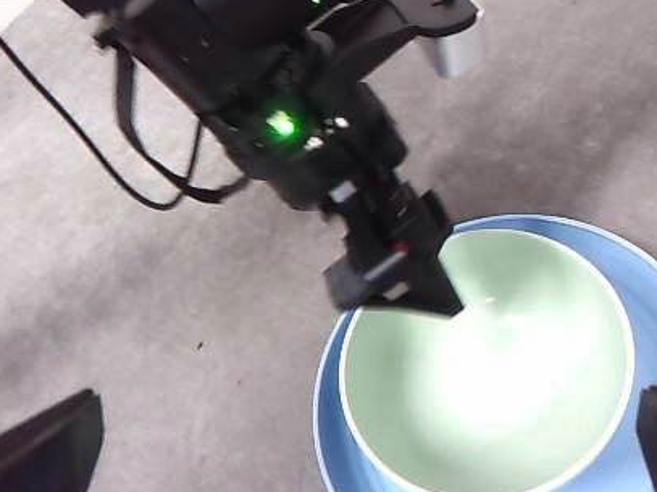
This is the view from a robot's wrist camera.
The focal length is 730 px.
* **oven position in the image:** Not in this picture.
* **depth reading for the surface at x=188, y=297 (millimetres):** 492
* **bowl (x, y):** x=486, y=368
